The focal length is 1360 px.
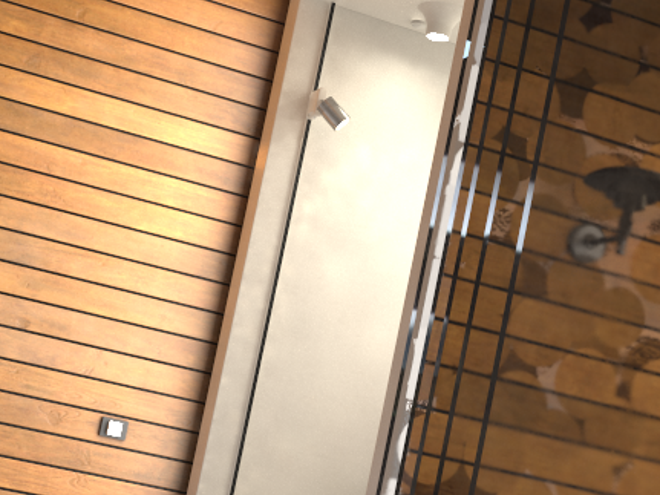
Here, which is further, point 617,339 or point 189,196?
point 189,196

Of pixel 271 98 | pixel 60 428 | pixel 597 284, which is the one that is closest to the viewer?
pixel 597 284

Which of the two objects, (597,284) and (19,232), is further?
(19,232)

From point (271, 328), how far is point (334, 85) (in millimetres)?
1115

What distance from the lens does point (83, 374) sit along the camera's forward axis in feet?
18.8

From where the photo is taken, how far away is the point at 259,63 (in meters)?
6.16

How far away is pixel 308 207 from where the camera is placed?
19.6 feet

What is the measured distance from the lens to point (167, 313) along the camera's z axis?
19.3 ft

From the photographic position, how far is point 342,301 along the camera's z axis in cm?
601

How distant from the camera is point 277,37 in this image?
620 centimetres

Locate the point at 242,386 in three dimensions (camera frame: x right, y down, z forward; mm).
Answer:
(-374, 598, 5797)

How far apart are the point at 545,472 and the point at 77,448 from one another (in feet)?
14.8

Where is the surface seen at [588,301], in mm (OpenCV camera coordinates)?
(270, 57, 1447)

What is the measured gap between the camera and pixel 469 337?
148cm

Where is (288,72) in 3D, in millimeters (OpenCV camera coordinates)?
(-184, -756, 6009)

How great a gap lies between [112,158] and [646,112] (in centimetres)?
455

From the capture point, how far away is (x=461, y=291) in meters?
1.54

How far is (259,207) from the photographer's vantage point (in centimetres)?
590

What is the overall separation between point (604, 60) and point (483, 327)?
31cm

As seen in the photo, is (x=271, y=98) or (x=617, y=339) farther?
(x=271, y=98)

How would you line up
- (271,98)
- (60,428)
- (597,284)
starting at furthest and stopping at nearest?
(271,98) → (60,428) → (597,284)

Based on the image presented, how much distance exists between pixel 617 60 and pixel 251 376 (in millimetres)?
4442

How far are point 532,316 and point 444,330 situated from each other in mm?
143
